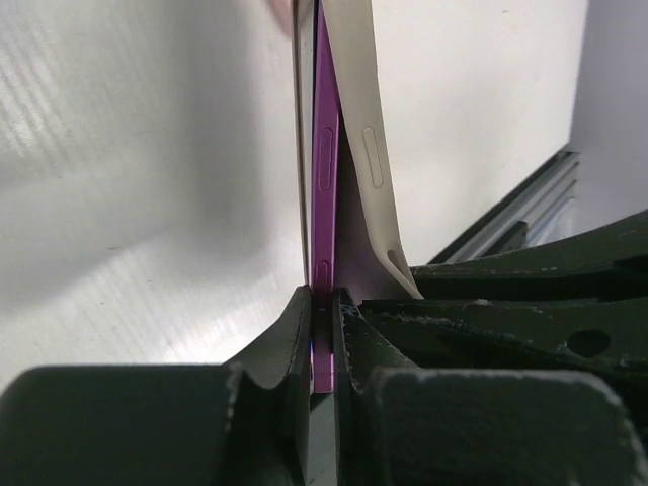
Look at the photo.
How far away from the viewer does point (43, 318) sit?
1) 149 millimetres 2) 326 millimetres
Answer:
1)
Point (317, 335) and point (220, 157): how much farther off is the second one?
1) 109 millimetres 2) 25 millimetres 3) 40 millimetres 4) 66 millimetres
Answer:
3)
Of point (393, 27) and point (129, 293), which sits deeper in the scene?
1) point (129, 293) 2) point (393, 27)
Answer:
2)
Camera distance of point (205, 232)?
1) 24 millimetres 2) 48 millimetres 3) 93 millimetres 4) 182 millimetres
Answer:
4)
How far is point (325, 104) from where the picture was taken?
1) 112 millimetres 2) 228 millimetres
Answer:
1)
